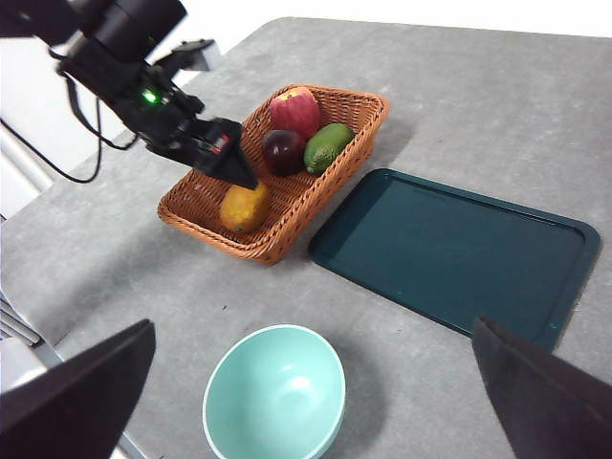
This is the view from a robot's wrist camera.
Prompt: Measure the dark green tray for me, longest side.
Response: around 27.1 cm

